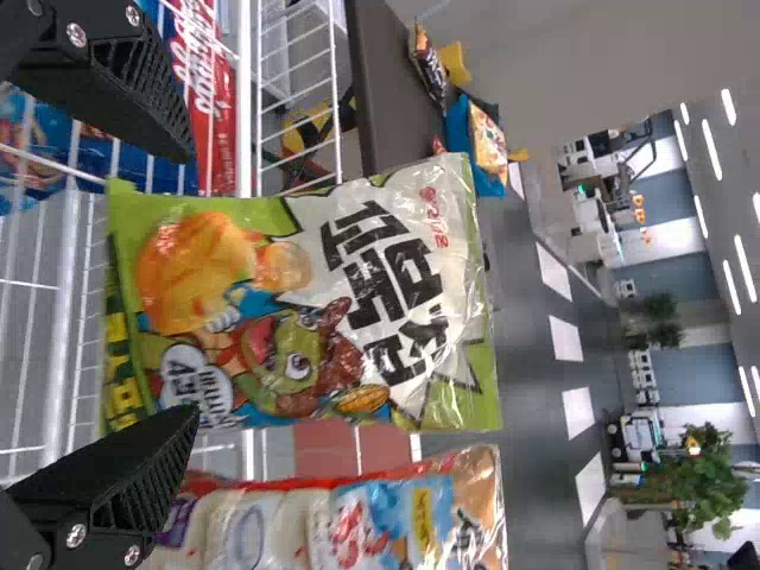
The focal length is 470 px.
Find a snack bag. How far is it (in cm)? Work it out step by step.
Location: (328, 302)
Opposite edges: (108, 292), (483, 292)
Apparent size = 483 - 108 = 375 px
Real size ≈ 20.7 cm
Depth = focal length × real size / apparent size = 470 × 20.7 / 375 = 25.9 cm
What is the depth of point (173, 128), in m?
0.139
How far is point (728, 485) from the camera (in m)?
6.262
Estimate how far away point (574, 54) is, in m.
1.504
